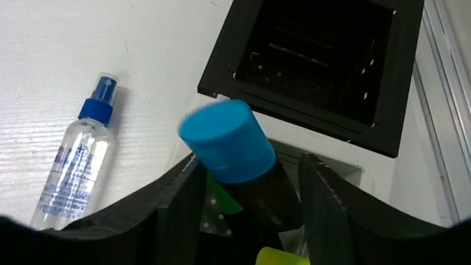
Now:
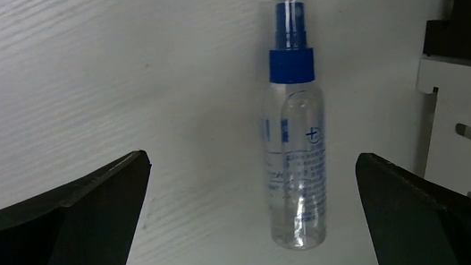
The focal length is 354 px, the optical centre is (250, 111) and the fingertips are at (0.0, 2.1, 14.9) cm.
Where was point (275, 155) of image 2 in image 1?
[56, 173]
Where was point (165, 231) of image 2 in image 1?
out of view
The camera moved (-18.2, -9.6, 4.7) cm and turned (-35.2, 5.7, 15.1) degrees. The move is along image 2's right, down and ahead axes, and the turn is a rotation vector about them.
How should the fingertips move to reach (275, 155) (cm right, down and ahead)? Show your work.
Match in image 1: (56, 173)
Lens distortion: small
Corrected for the turn = (56, 173) rotated by (35.2, -5.7, -15.1) degrees = (-7, 6)
Disparity in x = -7 - 275 = -282 px
Pixels from centre = -7 - 250 = -257 px
Depth = (focal length * move right - pixels from centre * move ahead) / disparity = (354 * (-18.2) - (-257) * 4.7) / (-282) = (-6442.8 - (-1207.9)) / (-282) = -5234.9 / (-282) = 18.6 cm
Right of the camera = (x - centre x) * depth / focal length = (275 - 250) * 18.6 / 354 = 1.3 cm
Down from the camera = (y - centre y) * depth / focal length = (155 - 111) * 18.6 / 354 = 2.3 cm
Offset = (right, down, depth) - fingertips = (1.3, 2.3, 18.6) - (0.0, 2.1, 14.9) = (1.3, 0.2, 3.7) cm
Would the fingertips close on that exact spot? no
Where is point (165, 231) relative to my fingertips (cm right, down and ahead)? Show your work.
Match in image 1: out of view, so can't triangulate
Depth by eye ~ 20.2 cm
Right of the camera = (x - centre x) * depth / focal length = (165 - 250) * 20.2 / 354 = -4.9 cm
Down from the camera = (y - centre y) * depth / focal length = (231 - 111) * 20.2 / 354 = 6.8 cm
Offset = (right, down, depth) - fingertips = (-4.9, 6.8, 20.2) - (0.0, 2.1, 14.9) = (-4.9, 4.7, 5.3) cm
Would the fingertips close on that exact spot? no
